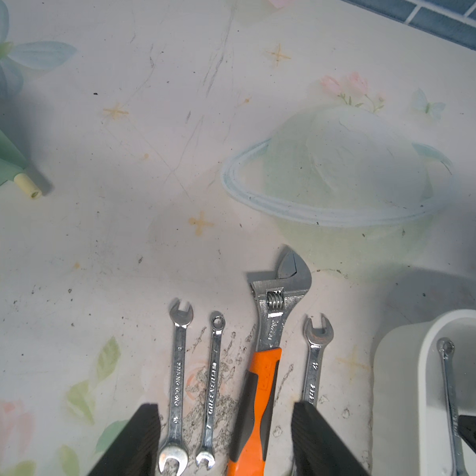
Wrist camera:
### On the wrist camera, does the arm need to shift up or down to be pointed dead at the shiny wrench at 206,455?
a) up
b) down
b)

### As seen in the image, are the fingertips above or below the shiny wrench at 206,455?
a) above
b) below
a)

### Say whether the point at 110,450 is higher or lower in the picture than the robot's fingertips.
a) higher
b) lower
b)

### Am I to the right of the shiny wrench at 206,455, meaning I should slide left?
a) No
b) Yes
b)

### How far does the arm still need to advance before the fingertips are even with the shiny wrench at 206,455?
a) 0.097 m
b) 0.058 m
b)

